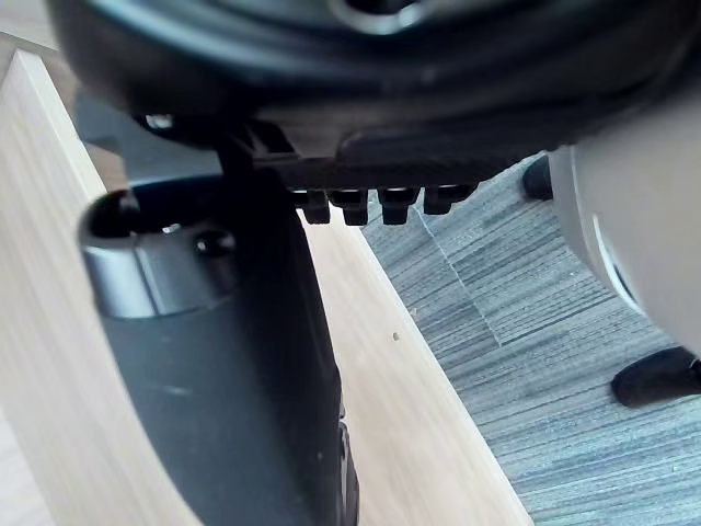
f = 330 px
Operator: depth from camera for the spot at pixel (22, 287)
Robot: 30.9 cm
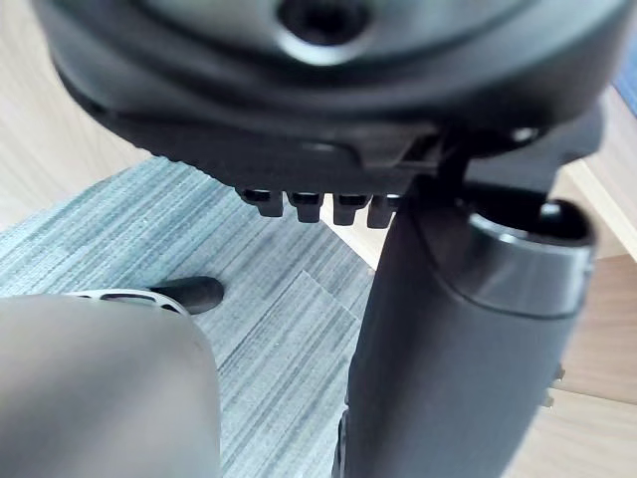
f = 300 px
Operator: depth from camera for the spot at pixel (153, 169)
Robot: 55.8 cm
